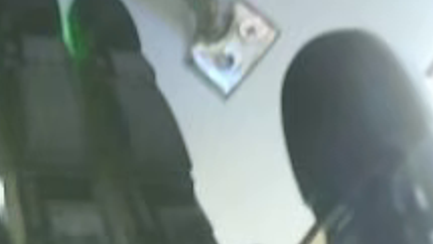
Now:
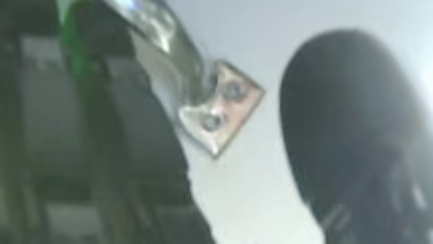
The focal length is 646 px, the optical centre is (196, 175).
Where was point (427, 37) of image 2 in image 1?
out of view
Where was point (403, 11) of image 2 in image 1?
out of view
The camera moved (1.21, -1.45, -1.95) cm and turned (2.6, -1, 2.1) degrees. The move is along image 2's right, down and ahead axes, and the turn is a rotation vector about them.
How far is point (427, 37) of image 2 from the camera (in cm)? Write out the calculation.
Same point in image 1: out of view, so can't triangulate
Depth ≈ 25.4 cm
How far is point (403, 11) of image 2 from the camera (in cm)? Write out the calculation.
Same point in image 1: out of view, so can't triangulate
Depth ≈ 25.2 cm
